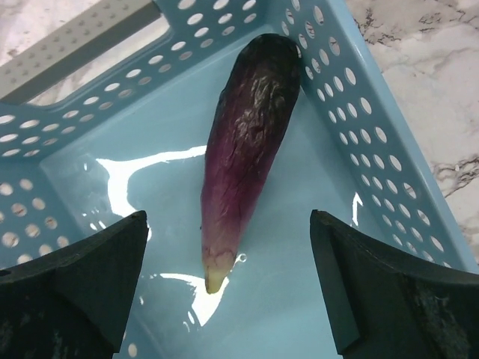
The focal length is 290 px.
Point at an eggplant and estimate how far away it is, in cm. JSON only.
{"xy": [258, 97], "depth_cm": 16.0}
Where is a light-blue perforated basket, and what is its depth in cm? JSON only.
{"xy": [102, 155], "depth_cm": 20.6}
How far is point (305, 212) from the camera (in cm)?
20.7
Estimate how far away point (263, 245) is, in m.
0.211
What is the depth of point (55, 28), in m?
0.200
